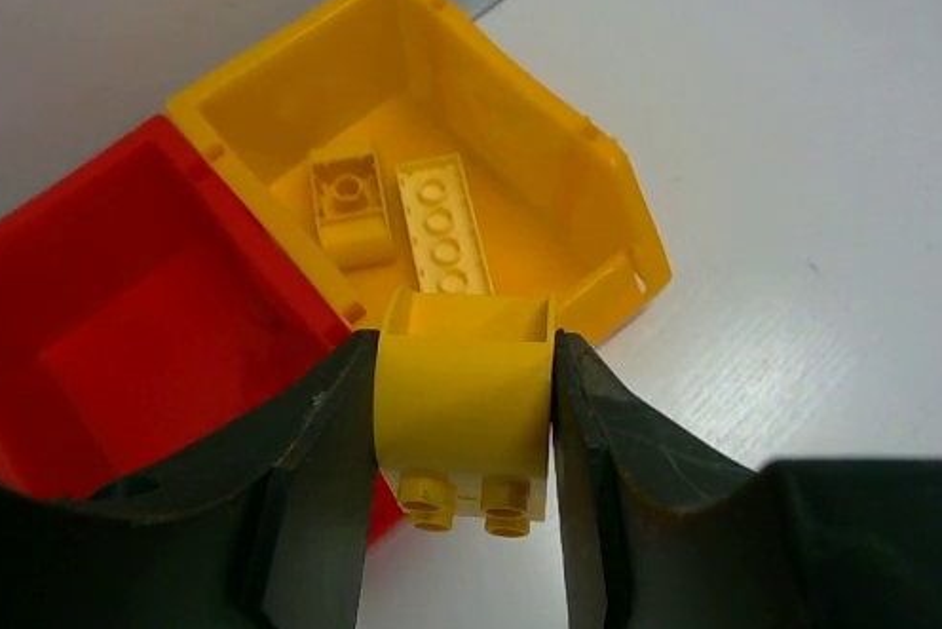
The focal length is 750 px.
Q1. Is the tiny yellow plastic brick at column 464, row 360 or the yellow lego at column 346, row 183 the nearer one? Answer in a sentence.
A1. I'd say the tiny yellow plastic brick.

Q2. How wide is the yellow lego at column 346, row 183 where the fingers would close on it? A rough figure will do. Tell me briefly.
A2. Something like 3 cm.

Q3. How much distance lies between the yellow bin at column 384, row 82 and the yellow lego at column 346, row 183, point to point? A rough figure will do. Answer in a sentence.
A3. It's about 6 cm.

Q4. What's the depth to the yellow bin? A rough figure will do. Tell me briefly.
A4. 37 cm from the camera.

